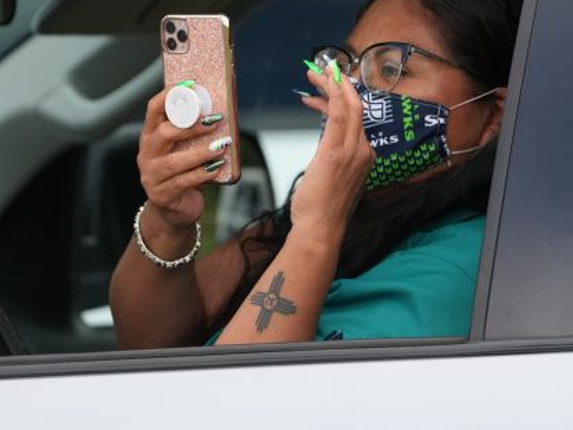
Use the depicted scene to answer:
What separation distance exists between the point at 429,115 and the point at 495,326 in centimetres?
107

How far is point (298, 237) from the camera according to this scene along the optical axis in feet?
14.2

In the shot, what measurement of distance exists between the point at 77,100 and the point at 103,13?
24.7 inches

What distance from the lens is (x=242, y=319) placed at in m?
4.34

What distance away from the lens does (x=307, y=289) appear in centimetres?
430

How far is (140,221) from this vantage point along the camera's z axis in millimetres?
4962

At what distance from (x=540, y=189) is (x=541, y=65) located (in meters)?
0.15

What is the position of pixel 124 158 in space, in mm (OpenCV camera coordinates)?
(-298, -103, 6869)

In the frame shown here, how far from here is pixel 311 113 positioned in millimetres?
6963

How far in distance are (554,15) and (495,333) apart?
354 millimetres

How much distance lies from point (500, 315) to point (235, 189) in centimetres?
335

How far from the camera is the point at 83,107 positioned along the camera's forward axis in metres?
6.90

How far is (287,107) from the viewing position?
277 inches

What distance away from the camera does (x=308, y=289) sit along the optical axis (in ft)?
14.1

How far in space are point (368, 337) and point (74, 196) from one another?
2.68m

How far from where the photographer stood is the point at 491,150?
4849 millimetres

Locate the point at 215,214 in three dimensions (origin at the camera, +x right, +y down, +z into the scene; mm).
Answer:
(-133, -1, 7025)

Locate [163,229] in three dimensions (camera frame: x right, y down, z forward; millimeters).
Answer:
(-161, 19, 4880)
